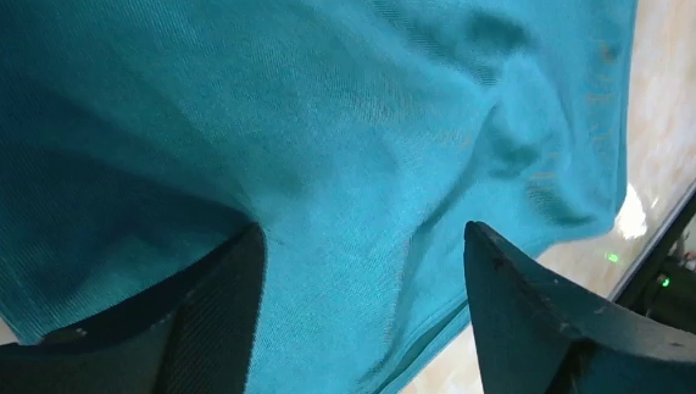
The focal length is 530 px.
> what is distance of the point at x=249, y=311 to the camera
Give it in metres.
About 0.131 metres from the camera.
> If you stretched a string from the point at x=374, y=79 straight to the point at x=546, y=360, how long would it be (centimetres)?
~9.9 centimetres
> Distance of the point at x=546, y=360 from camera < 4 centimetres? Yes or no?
no
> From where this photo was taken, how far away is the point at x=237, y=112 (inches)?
Its depth is about 5.2 inches.
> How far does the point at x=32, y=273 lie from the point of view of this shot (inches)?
The camera is 4.6 inches from the point at x=32, y=273.
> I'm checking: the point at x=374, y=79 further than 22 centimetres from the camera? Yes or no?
no
